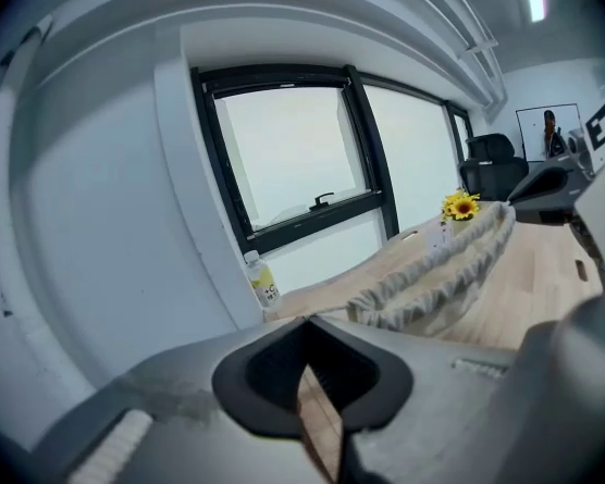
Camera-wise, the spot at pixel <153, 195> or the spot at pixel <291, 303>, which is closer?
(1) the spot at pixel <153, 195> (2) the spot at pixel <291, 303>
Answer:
1
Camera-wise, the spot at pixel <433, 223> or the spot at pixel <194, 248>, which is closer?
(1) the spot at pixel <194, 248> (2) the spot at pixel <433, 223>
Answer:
1
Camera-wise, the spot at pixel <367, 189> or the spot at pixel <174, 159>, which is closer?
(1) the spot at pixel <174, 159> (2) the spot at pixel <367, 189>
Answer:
1
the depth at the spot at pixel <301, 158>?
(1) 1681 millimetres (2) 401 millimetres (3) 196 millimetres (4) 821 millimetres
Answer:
4
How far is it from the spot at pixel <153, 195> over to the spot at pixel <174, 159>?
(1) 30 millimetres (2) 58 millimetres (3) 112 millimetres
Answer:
3
